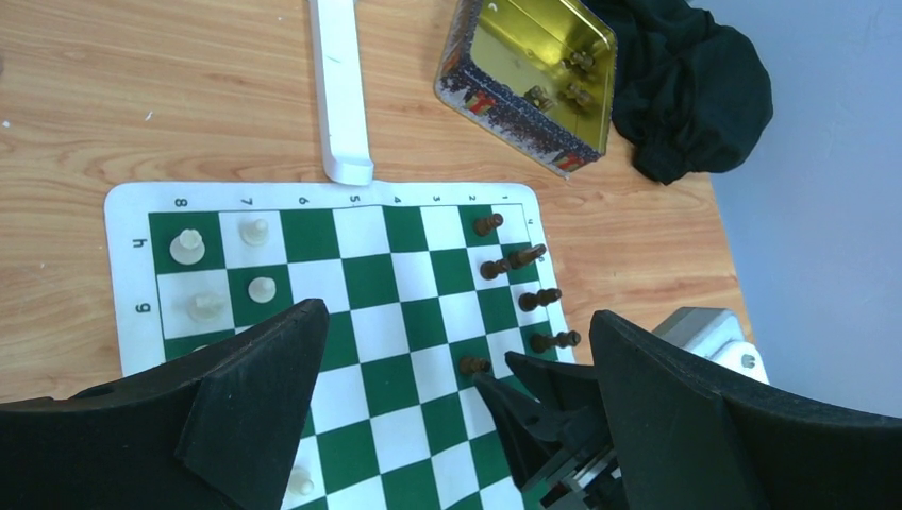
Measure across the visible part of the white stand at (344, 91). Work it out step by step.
Physical span: about 3.3 cm
Edge pixels: (317, 95), (362, 90)
Apparent span = sqrt((362 - 317)^2 + (95 - 90)^2) = 45 px
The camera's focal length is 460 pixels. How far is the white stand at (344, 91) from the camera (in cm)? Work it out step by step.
Depth = focal length * physical span / apparent span = 460 * 3.3 / 45 = 33.7 cm
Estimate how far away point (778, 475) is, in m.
0.060
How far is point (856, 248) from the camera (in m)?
0.570
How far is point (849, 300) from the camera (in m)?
0.580
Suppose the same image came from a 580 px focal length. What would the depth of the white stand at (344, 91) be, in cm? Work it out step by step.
Depth = focal length * physical span / apparent span = 580 * 3.3 / 45 = 42.5 cm
